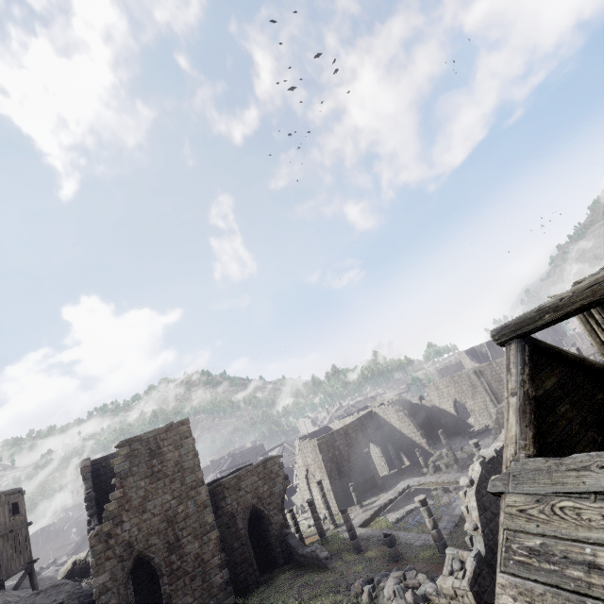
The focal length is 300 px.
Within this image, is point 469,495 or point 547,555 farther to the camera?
point 469,495

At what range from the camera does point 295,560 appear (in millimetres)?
19562

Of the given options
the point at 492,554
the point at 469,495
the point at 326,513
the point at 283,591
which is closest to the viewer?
the point at 492,554

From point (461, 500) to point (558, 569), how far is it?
22944 mm

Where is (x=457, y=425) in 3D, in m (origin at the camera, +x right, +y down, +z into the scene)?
(20.67, 16.40, 40.22)

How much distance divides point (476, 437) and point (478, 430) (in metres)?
1.20

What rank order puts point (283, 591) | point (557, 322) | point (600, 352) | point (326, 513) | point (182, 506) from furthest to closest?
point (326, 513), point (182, 506), point (283, 591), point (600, 352), point (557, 322)

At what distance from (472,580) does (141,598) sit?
20139mm

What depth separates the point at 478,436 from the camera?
34.8 meters

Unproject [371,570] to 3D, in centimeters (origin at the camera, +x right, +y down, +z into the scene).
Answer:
(372, 1441, 1620)

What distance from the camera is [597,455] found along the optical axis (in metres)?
3.44

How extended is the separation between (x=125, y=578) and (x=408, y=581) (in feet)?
45.2

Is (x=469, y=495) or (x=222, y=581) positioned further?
(x=222, y=581)

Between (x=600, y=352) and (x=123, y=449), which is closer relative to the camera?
(x=600, y=352)

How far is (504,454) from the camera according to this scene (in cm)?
459

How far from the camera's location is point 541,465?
3.88 m

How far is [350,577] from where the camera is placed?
51.9 ft

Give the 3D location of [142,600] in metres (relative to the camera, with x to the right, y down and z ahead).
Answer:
(-10.05, 18.76, 18.97)

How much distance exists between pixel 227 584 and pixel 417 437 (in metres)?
24.2

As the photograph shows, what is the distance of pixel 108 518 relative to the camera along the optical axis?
15891 mm

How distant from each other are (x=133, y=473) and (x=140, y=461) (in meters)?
0.62

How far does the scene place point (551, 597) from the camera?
3000 mm

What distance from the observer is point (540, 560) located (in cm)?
328
